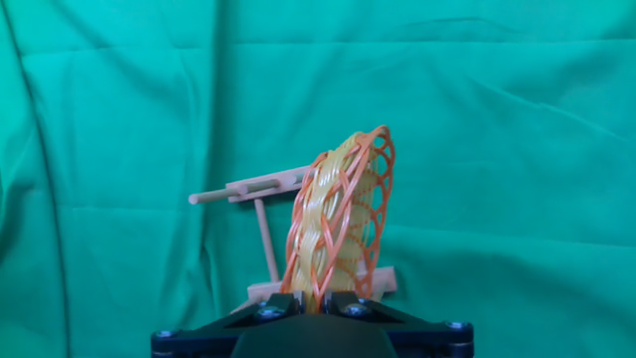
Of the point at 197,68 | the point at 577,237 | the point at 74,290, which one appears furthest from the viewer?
the point at 74,290

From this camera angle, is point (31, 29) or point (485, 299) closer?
point (485, 299)

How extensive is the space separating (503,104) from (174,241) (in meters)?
0.369

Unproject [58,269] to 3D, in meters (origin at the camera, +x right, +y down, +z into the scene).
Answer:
(-0.296, 0.106, 0.508)

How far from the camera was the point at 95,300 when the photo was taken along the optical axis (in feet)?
1.684

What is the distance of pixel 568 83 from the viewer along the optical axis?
418 mm

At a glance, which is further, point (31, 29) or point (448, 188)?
point (31, 29)

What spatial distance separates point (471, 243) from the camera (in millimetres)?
442

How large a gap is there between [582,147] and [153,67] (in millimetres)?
436

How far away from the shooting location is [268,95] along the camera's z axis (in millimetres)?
475

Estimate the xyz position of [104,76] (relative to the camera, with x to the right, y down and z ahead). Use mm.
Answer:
(-236, -109, 494)

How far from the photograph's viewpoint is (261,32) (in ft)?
1.551

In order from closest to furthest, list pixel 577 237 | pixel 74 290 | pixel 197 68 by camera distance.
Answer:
pixel 577 237 → pixel 197 68 → pixel 74 290

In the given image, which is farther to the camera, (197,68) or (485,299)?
(197,68)

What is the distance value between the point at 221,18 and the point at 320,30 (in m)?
0.108

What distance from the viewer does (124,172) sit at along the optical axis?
1.627 ft

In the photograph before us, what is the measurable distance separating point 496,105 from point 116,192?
1.340 ft

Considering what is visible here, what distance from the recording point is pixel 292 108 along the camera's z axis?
1.547ft

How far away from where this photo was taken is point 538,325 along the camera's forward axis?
430mm

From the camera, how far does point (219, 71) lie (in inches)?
18.87

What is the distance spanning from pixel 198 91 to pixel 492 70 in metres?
0.298

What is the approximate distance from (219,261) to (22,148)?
246mm

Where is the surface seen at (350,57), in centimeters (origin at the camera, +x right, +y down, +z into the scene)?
(3.0, -12.1, 45.9)
